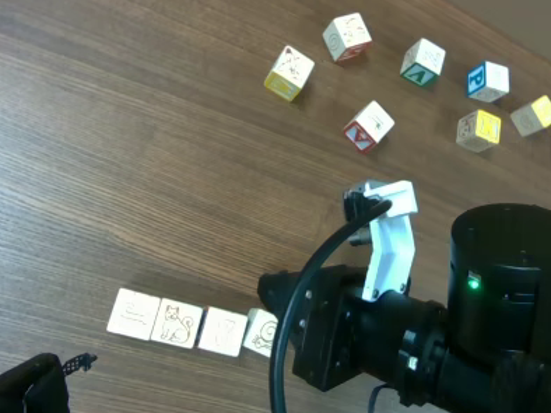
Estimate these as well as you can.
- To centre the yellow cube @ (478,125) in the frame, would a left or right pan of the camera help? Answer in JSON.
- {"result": "right"}
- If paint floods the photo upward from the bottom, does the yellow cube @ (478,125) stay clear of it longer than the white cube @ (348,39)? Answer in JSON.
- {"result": "no"}
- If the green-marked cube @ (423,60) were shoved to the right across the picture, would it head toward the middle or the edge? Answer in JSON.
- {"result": "the edge"}
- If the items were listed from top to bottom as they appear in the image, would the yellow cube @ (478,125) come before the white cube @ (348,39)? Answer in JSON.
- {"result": "no"}
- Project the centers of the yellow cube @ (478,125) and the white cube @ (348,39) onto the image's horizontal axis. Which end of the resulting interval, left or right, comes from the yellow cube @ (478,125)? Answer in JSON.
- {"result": "right"}
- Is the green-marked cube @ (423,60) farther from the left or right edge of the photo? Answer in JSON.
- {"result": "left"}
